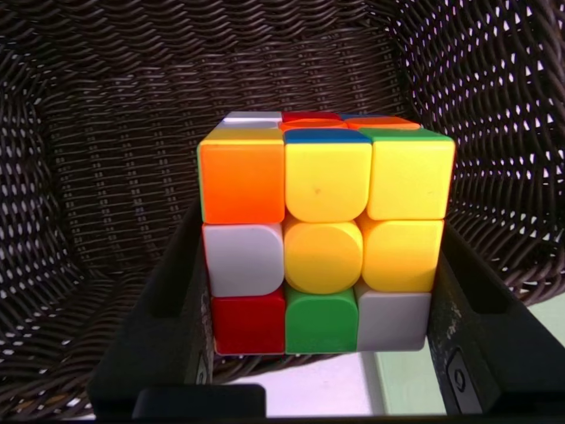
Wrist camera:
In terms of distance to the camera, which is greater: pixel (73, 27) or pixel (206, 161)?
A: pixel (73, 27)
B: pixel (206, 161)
A

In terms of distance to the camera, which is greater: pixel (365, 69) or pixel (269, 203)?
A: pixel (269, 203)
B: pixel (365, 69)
B

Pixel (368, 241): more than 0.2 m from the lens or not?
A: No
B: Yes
A

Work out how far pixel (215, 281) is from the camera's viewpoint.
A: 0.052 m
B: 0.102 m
B

